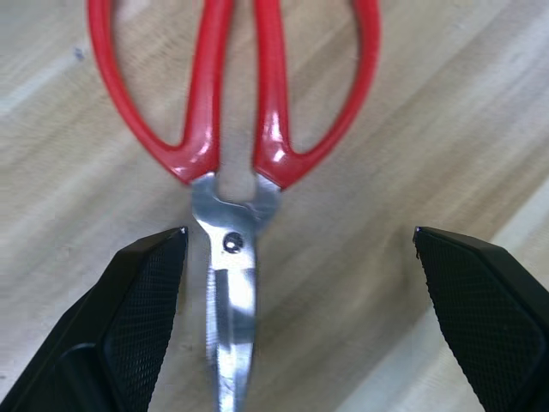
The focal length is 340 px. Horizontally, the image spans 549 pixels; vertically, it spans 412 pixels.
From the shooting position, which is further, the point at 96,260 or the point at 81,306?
the point at 96,260

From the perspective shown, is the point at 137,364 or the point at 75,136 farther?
the point at 75,136

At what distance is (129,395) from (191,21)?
10.5cm

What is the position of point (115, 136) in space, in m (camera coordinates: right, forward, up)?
(-0.049, 0.102, 0.022)

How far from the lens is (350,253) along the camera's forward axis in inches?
4.20

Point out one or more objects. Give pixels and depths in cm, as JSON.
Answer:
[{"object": "red-looped scissors", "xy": [202, 150], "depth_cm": 10.1}]

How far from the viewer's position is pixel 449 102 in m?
0.114

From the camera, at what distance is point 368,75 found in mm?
108

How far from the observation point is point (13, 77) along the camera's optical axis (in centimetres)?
10.0

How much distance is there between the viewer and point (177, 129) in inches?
4.11

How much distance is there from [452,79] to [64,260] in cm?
13.8

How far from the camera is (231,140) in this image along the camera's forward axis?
106 millimetres

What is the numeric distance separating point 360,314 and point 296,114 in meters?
0.067

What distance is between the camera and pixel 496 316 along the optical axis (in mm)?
66

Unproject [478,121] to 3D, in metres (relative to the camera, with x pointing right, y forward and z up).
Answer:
(0.070, 0.115, 0.029)

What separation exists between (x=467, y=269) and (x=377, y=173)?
0.043 meters

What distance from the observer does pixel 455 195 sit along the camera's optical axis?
0.112 metres

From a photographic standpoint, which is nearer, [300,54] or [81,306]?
[81,306]
